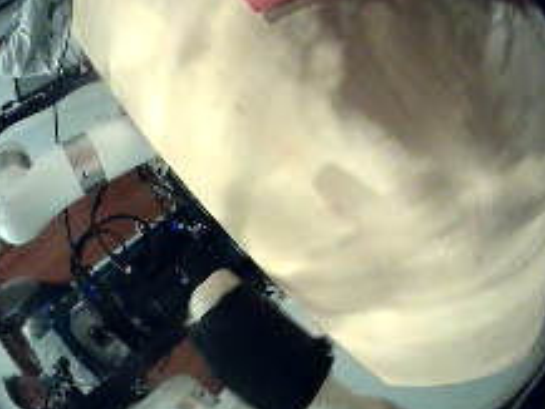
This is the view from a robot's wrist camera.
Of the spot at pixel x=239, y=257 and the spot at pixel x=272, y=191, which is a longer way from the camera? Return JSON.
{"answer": "spot at pixel x=239, y=257"}
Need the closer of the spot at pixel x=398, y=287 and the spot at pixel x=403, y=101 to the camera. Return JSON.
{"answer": "spot at pixel x=403, y=101"}
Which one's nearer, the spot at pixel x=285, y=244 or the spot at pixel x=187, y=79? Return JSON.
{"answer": "spot at pixel x=187, y=79"}
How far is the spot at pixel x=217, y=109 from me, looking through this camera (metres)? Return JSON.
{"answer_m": 0.145}
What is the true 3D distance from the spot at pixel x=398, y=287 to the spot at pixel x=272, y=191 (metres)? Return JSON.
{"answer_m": 0.149}
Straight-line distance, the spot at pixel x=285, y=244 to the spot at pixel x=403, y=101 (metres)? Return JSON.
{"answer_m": 0.167}
